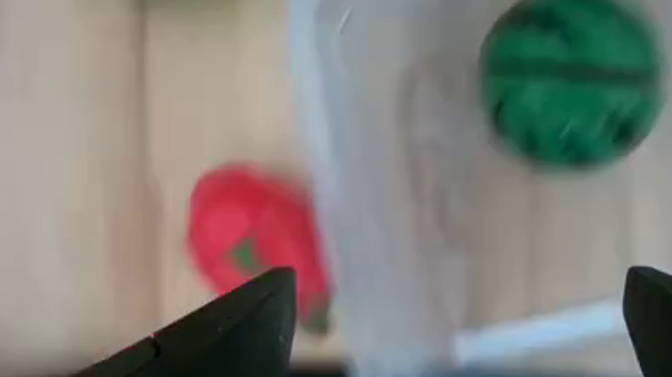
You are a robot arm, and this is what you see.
From the camera's view, is it untrue that the dark green watermelon ball is not to the right of the red toy fruit located at (x=249, y=216)?
A: yes
B: no
A

Which way, rightward or leftward in the camera's view, must the dark green watermelon ball be slid to knock into the red toy fruit located at (x=249, y=216)?
A: rightward
B: leftward
B

If rows were numbered upward starting from the bottom edge, which of the dark green watermelon ball or the red toy fruit located at (x=249, y=216) would be in a higher-numbered row?
A: the red toy fruit
B: the dark green watermelon ball
B

